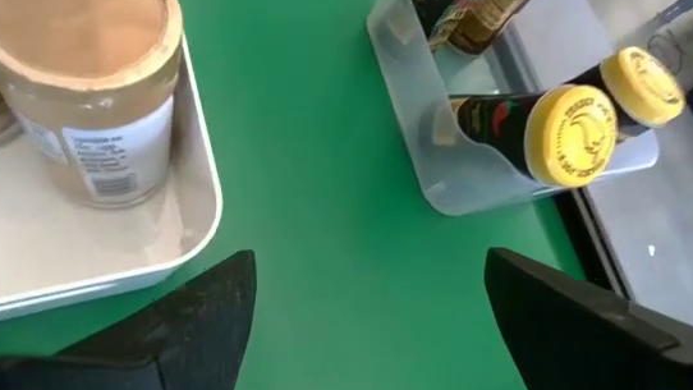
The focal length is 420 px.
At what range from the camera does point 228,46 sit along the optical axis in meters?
0.274

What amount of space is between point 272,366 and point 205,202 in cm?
9.9

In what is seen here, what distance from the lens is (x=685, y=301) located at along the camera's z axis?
0.365 meters

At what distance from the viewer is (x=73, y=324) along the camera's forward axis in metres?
0.187

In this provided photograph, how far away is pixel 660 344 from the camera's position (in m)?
0.064

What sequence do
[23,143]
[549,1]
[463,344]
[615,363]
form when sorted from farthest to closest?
1. [549,1]
2. [463,344]
3. [23,143]
4. [615,363]

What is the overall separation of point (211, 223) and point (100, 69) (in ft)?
0.214

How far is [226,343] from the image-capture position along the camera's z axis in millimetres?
84

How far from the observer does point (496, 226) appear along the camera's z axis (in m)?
0.312

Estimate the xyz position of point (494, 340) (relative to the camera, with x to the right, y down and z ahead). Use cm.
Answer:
(9.8, 9.7, 27.8)

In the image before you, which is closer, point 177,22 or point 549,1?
point 177,22

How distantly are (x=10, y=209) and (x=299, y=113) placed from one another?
169 mm

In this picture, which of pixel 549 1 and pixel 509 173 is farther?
pixel 549 1

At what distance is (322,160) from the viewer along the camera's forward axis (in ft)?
0.896

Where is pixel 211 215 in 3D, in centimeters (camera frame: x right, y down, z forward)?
(-5.4, 0.8, 16.3)

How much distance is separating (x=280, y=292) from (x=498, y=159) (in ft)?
0.458

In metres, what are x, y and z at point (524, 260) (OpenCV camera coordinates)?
(0.042, 0.016, 0.101)

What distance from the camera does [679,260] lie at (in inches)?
15.07

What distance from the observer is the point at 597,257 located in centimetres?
32.4

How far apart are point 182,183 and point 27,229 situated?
7.5 centimetres

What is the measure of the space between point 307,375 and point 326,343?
0.020 m

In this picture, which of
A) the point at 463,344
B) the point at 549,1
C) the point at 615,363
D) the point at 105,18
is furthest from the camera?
the point at 549,1

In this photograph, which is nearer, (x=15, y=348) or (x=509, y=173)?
(x=15, y=348)
